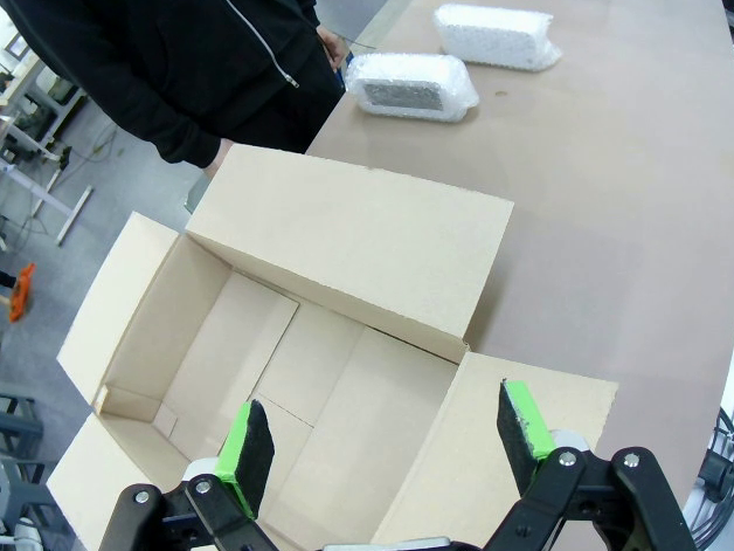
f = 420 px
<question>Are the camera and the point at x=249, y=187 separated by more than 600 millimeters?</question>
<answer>No</answer>
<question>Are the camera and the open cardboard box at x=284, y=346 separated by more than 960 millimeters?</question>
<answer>No</answer>
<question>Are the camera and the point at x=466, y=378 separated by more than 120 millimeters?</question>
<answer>Yes</answer>
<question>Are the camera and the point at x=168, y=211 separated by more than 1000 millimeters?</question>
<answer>Yes</answer>
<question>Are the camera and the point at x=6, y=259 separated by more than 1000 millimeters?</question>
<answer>Yes</answer>
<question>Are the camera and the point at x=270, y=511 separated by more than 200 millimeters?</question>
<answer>Yes</answer>
